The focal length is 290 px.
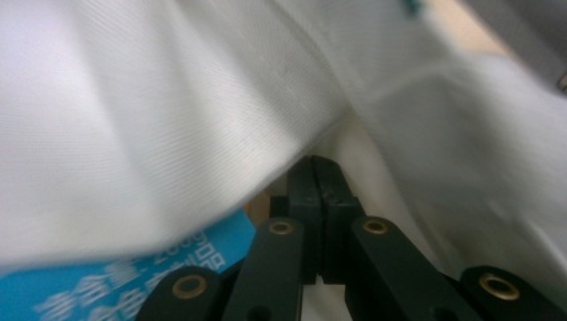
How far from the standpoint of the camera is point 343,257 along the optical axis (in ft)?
0.254

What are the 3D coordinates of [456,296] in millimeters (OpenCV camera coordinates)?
(30, 23, 50)

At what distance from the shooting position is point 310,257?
7.8 centimetres

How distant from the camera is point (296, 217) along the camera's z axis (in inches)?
3.10

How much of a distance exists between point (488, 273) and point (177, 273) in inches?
2.50

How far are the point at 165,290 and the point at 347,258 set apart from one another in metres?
0.043

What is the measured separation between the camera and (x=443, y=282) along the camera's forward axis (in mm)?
53

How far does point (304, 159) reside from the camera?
0.396ft

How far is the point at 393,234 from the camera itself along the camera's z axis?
0.068 meters

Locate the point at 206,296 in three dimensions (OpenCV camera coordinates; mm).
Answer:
(-14, 25, 54)

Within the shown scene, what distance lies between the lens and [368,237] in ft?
0.217

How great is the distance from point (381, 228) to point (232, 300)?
40 mm

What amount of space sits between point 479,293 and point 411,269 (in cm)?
1.3

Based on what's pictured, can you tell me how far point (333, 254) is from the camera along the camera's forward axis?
3.09 inches

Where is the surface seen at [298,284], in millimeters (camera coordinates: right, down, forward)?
(3, 23, 53)

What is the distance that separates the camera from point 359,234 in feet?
0.221
